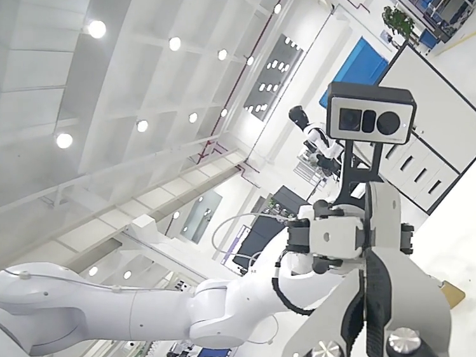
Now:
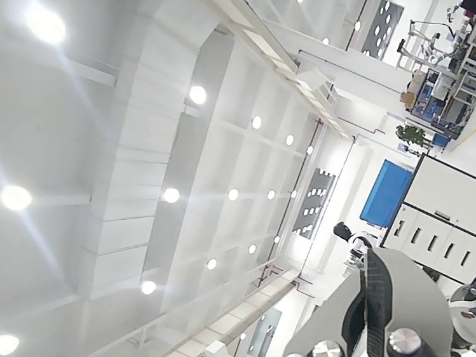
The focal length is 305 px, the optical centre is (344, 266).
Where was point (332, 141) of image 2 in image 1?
[306, 5]
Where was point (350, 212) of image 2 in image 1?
[313, 98]
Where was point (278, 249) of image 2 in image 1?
[225, 124]
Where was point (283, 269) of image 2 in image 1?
[228, 149]
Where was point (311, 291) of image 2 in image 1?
[256, 180]
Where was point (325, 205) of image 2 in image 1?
[285, 84]
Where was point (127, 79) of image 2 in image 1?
out of view
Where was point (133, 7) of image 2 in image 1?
out of view
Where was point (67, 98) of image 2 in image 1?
out of view
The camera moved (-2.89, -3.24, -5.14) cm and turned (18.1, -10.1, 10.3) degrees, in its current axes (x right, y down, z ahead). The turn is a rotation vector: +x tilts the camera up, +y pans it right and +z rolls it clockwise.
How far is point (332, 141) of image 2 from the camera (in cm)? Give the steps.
Same point in image 1: (306, 5)
Lens distortion: too large to triangulate
Depth ≈ 727.6 cm
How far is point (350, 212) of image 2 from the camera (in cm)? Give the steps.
Same point in image 1: (313, 98)
Lens distortion: small
Without the rotation = (313, 98) rotated by (-18.1, 10.1, -10.3) degrees = (349, 211)
Shift in x = 349 − 350 = -1 px, too small to triangulate
Depth ≈ 710.6 cm
